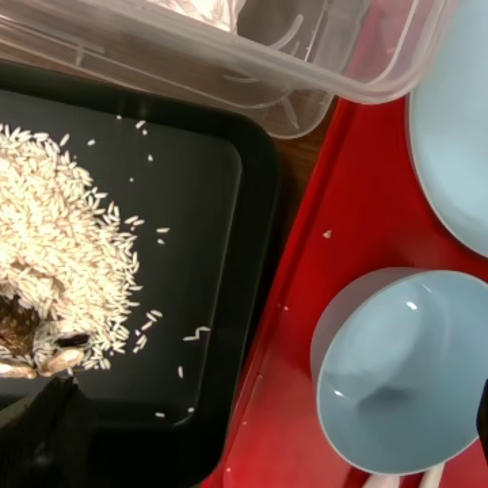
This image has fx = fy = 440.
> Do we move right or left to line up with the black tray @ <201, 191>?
It's left for the black tray @ <201, 191>.
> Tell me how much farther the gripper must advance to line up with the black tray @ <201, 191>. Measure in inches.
Something like 5.6 inches.
